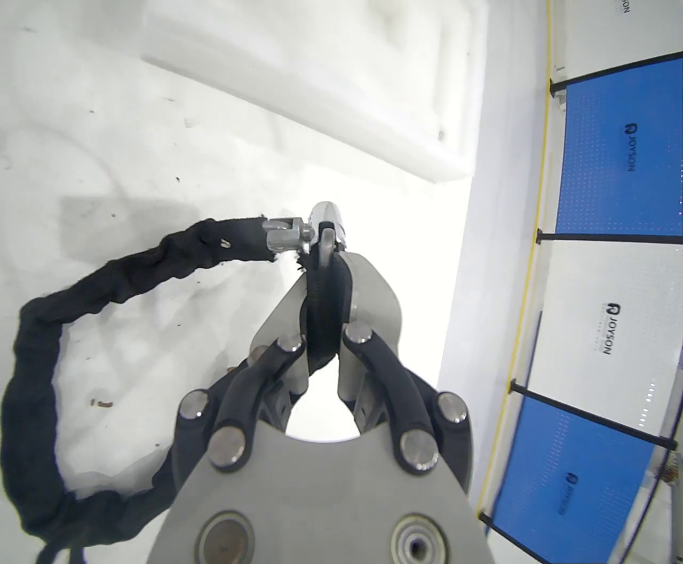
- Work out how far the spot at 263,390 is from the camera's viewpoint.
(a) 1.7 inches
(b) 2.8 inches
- b
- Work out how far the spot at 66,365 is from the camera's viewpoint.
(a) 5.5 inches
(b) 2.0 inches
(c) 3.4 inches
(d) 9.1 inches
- a
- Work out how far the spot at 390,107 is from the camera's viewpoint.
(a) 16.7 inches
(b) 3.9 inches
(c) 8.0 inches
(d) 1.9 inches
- c
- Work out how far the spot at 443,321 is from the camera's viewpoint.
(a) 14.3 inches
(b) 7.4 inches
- a
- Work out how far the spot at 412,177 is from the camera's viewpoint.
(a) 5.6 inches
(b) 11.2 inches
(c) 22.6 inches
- b
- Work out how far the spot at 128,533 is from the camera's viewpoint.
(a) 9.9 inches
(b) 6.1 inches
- b
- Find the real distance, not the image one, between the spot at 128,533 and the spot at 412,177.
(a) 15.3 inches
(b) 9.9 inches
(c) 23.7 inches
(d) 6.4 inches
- a
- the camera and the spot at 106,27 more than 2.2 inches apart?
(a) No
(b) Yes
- b
